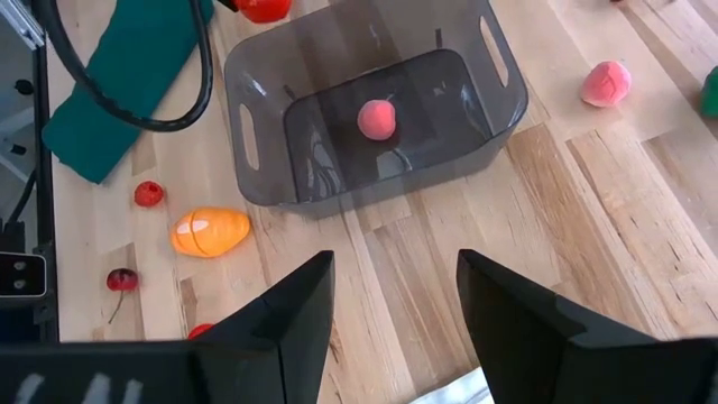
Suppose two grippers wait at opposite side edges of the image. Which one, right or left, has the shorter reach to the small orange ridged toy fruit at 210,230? left
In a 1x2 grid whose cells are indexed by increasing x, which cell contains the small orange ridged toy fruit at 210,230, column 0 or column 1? column 0
